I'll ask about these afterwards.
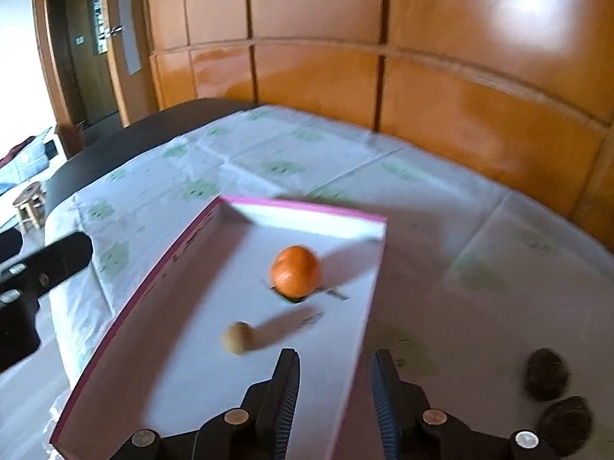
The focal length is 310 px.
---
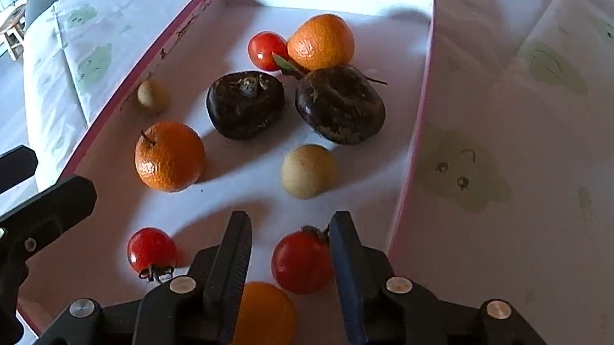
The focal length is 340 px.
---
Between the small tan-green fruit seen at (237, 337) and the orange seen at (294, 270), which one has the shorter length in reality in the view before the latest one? small tan-green fruit
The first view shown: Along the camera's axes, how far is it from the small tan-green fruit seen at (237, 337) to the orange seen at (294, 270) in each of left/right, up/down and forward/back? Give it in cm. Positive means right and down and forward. +4.0, -4.9, +2.0
